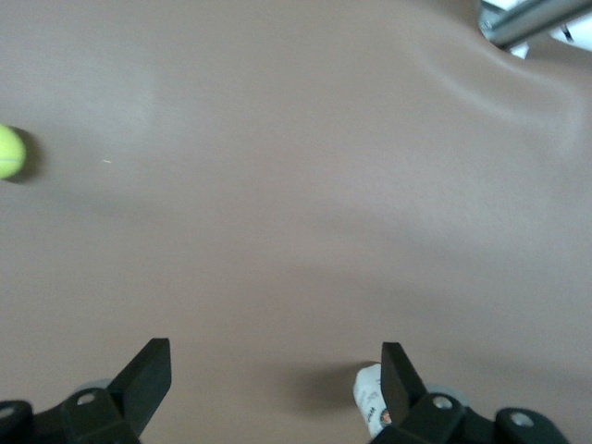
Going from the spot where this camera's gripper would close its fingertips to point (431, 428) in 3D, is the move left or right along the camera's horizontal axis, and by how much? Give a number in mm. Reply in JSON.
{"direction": "right", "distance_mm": 45}

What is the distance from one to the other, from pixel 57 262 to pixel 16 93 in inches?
8.34

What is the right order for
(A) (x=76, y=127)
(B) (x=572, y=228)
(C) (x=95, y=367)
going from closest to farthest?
(A) (x=76, y=127)
(C) (x=95, y=367)
(B) (x=572, y=228)

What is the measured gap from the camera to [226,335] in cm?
50.9

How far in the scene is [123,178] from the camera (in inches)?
18.06

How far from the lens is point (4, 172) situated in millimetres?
408

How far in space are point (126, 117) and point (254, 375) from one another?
1.292 ft

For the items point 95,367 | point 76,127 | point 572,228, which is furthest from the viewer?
point 572,228

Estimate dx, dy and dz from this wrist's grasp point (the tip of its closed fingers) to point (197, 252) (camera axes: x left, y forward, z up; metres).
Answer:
(0.127, 0.321, 0.027)

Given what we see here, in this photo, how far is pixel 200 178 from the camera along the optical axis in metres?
0.470

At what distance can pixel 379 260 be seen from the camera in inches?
20.43

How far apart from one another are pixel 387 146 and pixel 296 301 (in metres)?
0.250

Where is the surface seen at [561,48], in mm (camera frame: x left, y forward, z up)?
(-364, 494, 246)

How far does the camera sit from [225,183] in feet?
1.556

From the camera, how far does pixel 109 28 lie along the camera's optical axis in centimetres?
42.9

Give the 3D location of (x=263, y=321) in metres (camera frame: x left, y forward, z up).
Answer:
(0.051, 0.512, -0.136)

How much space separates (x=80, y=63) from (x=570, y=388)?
34.55 inches

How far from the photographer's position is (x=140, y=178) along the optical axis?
0.461 meters

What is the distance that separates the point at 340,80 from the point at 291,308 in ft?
1.049

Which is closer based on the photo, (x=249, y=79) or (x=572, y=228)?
(x=249, y=79)

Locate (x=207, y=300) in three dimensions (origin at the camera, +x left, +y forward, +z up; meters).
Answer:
(0.127, 0.497, -0.103)

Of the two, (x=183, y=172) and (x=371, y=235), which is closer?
(x=183, y=172)

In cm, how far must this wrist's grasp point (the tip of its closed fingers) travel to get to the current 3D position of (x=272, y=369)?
39.1

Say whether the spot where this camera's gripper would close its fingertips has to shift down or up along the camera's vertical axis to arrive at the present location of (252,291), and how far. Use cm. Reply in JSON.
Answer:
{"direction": "down", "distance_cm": 3.0}

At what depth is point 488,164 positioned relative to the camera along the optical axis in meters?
0.513

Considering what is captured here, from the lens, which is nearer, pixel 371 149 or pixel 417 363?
pixel 371 149

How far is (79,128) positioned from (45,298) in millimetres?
229
